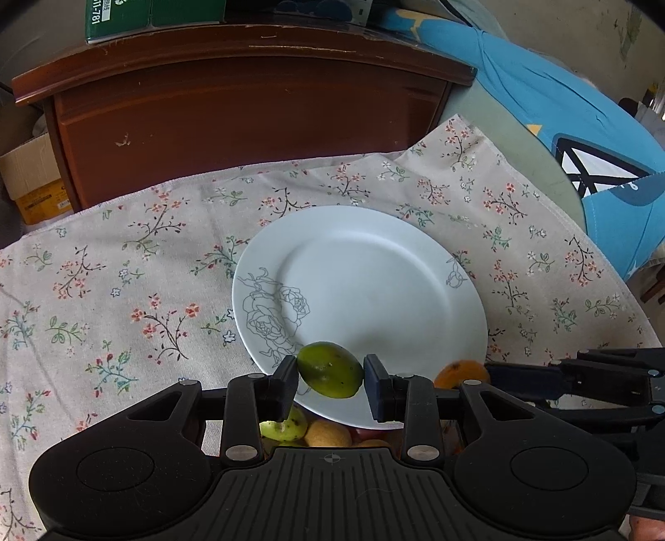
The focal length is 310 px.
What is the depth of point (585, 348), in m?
0.27
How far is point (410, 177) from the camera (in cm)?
36.6
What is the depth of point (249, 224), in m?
0.27
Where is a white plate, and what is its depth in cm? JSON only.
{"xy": [356, 279], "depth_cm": 25.5}
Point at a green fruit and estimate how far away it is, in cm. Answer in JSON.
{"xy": [326, 367], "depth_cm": 14.2}
